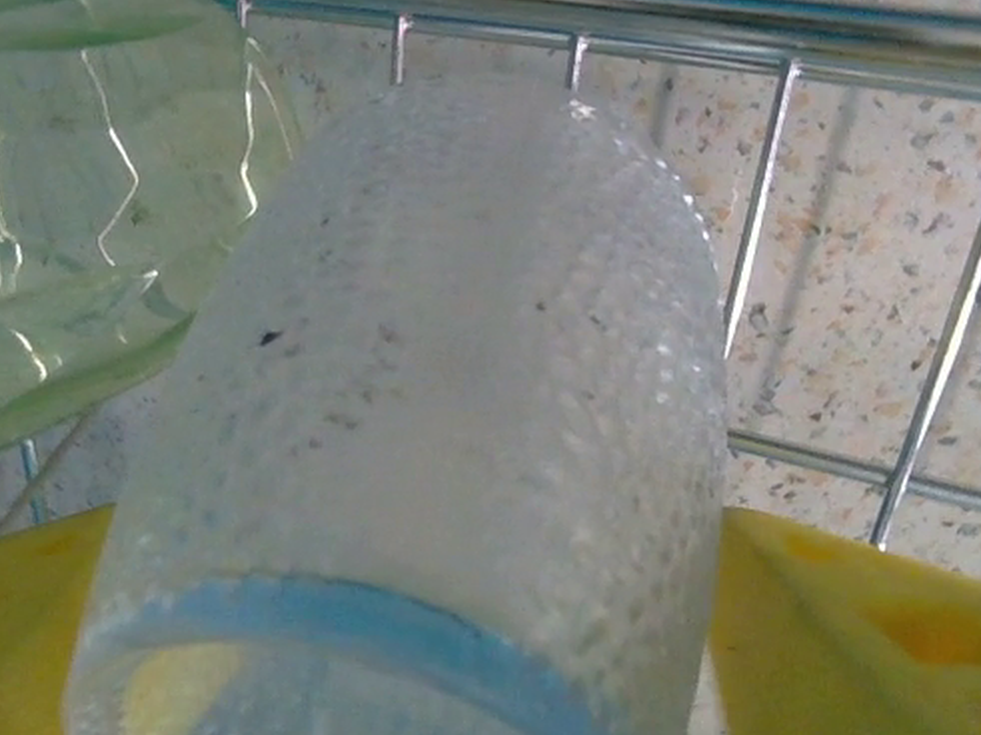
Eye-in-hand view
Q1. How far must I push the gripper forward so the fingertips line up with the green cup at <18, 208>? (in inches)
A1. 0.5 inches

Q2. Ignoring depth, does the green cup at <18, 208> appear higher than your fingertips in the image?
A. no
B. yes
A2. B

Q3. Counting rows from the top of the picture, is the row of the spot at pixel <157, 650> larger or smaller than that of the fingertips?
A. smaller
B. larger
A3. B

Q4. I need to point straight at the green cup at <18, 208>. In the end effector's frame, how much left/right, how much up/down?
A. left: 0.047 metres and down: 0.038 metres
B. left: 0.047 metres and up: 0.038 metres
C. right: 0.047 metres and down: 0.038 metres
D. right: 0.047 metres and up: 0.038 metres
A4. B

